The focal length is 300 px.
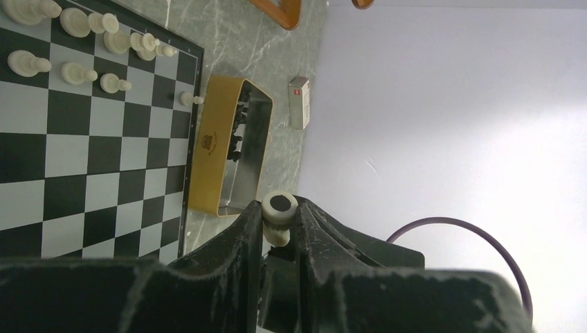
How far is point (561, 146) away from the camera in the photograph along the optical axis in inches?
28.96

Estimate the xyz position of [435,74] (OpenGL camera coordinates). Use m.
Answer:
(0.395, 0.259, -0.821)

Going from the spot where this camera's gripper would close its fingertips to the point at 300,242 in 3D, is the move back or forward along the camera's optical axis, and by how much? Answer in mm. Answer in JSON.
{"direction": "back", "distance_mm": 57}

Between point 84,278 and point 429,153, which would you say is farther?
point 429,153

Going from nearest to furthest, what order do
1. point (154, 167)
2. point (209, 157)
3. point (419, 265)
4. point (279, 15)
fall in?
point (419, 265) → point (154, 167) → point (209, 157) → point (279, 15)

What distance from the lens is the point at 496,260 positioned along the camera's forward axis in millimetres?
784

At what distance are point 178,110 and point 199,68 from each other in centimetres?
6.2

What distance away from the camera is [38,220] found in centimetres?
21.5

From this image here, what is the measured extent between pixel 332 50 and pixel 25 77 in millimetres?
832

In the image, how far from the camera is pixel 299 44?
708 millimetres

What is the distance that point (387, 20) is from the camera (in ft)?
2.804

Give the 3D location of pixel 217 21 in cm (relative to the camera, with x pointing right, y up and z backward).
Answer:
(-10.2, 19.6, -39.9)

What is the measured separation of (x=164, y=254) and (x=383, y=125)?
702 mm

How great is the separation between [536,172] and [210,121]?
81.8 cm

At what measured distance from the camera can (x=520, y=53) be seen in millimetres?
756

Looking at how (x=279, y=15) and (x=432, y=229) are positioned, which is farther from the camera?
(x=432, y=229)

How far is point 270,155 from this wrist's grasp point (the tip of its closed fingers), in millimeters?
511

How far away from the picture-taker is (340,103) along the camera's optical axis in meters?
0.910

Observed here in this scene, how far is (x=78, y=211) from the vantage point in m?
0.243

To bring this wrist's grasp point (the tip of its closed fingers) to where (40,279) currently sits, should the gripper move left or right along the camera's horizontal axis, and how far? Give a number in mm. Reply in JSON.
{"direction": "left", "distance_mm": 22}

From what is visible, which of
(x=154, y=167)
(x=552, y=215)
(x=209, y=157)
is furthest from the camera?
(x=552, y=215)

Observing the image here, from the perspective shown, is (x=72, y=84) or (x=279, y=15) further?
(x=279, y=15)

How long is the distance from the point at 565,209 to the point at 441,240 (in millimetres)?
296

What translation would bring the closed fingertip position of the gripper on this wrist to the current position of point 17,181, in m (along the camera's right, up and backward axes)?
(-0.179, 0.009, -0.050)

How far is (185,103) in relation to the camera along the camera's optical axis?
0.339 metres

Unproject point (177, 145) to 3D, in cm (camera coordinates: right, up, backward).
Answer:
(-13.3, 2.7, -34.5)

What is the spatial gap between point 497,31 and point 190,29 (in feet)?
2.623
